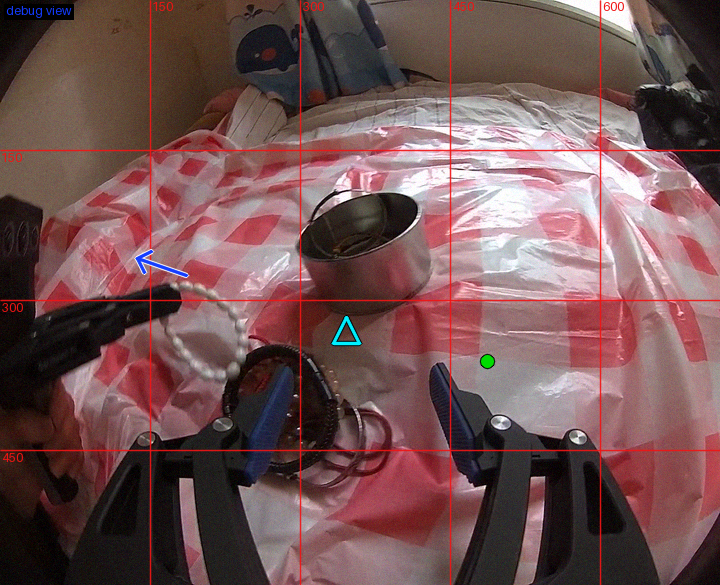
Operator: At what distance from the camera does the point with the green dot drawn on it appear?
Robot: 136 mm.
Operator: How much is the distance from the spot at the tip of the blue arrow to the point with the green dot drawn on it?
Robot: 490 mm.
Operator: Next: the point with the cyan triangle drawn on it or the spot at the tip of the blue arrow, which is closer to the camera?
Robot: The point with the cyan triangle drawn on it.
